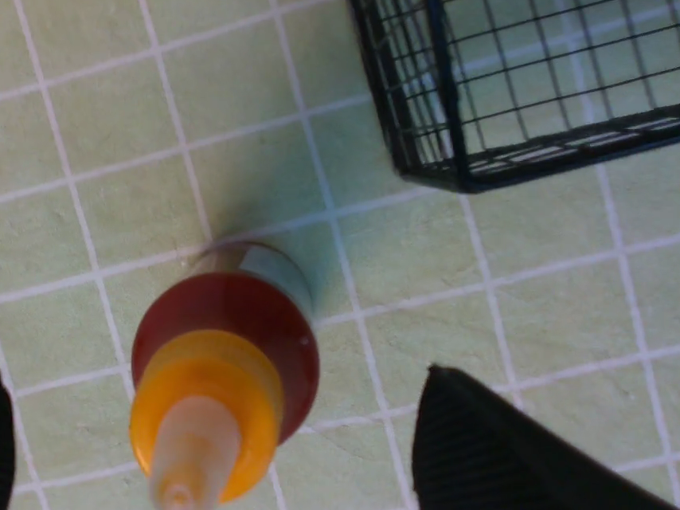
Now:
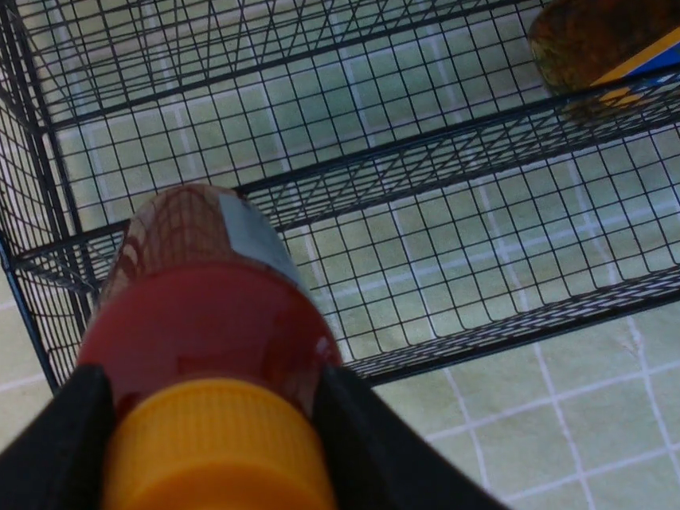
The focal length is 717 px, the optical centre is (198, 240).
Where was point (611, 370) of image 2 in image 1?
out of view
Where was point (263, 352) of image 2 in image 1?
on the gripper
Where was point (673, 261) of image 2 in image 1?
out of view
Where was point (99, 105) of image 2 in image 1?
out of view
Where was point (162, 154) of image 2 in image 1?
out of view
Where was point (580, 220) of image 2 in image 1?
out of view
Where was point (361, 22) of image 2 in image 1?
out of view
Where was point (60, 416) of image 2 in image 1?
on the gripper
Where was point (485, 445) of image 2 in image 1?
out of view
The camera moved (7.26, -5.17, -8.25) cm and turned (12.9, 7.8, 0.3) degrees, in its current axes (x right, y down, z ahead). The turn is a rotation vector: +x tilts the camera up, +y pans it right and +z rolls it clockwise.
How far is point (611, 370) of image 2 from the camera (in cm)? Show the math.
Same point in image 1: out of view, so can't triangulate
Estimated depth ~ 36.0 cm
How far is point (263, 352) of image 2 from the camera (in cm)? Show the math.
Same point in image 1: it moves with the camera, so can't triangulate
Estimated depth ~ 11.2 cm
